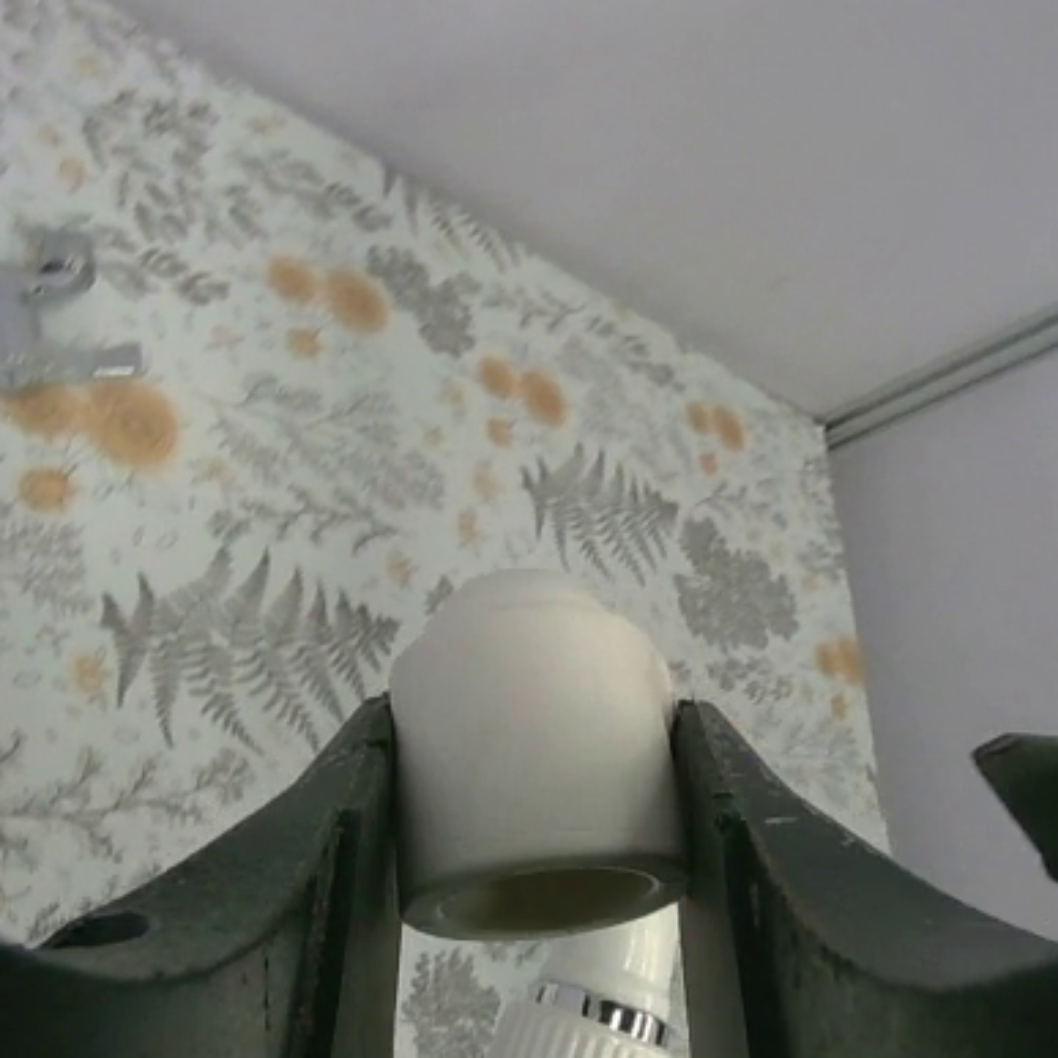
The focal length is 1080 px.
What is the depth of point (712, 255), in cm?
78.6
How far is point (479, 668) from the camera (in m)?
0.130
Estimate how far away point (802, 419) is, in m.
0.966
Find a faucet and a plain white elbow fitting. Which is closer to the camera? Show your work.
Faucet: pixel (12, 356), depth ~ 43.1 cm
Plain white elbow fitting: pixel (539, 829), depth ~ 12.0 cm
Compare the depths: 12.0 < 43.1
Closer to the camera: plain white elbow fitting
